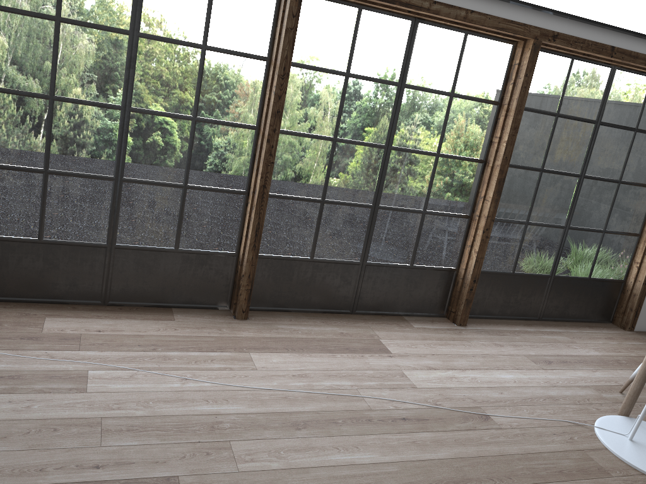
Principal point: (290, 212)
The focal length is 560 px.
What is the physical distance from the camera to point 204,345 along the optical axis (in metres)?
3.31

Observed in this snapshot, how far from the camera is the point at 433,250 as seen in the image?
4.25 m

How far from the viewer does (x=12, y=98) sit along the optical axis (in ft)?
10.3

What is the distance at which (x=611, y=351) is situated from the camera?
437 cm

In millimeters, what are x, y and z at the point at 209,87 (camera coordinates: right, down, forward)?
(-505, -769, 3430)

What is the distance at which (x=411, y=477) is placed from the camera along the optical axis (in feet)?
8.09

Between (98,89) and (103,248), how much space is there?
98cm

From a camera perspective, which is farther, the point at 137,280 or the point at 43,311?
the point at 137,280

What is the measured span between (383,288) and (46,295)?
234cm

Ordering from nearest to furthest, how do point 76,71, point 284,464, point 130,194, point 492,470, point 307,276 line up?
point 284,464, point 492,470, point 76,71, point 130,194, point 307,276

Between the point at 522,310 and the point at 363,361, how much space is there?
6.30 feet

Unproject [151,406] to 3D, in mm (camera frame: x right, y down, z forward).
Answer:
(-660, 921, 2642)

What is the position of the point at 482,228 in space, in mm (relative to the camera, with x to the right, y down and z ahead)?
(1434, 122, 4160)

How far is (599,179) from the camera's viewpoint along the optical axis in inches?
179

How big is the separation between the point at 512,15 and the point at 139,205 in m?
2.77

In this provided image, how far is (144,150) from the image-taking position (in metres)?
3.42

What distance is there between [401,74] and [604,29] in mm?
1560

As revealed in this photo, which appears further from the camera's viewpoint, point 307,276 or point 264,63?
point 307,276

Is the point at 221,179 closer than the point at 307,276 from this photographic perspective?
Yes

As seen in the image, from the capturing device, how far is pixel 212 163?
3.56 metres

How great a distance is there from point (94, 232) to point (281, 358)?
1.38 meters

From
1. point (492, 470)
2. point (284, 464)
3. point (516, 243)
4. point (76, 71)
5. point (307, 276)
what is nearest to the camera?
point (284, 464)

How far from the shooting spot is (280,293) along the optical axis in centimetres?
396
